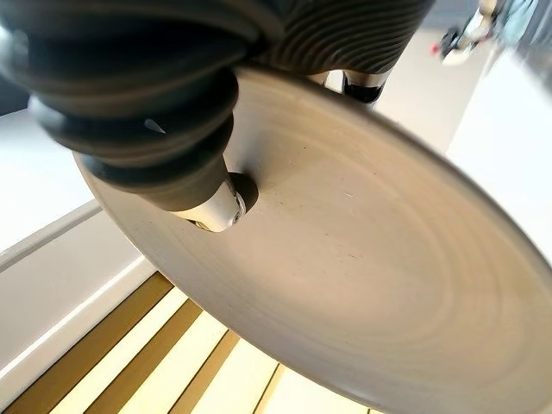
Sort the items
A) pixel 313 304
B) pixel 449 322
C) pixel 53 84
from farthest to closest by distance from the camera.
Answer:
pixel 313 304 → pixel 449 322 → pixel 53 84

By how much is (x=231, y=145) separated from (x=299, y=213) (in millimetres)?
38

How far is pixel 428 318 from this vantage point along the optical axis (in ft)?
0.360

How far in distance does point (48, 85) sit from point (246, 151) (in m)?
0.062

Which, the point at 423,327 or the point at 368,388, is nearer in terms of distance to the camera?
the point at 423,327

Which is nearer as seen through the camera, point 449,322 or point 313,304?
point 449,322

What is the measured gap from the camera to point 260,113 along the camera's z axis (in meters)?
0.077

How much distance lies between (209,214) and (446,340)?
0.106m

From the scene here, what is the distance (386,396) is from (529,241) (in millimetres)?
134

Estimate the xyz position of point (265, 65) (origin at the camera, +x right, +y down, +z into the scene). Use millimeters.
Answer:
(0, -37, 65)

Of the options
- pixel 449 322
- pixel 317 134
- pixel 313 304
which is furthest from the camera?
pixel 313 304

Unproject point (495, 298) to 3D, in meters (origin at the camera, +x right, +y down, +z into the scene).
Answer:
(0.071, 0.024, 0.083)

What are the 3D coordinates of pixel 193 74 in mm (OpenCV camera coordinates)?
(-12, -25, 48)

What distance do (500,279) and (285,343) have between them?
0.164 m

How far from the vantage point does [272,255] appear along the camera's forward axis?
14.6cm

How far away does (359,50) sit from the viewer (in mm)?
73

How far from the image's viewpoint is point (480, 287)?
0.084 meters

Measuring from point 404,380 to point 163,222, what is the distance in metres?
0.160

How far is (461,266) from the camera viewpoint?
0.084 meters

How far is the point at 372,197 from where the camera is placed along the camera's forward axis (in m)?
0.084

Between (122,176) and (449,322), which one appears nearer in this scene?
(122,176)

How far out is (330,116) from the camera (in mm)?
66

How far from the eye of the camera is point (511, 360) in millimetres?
92
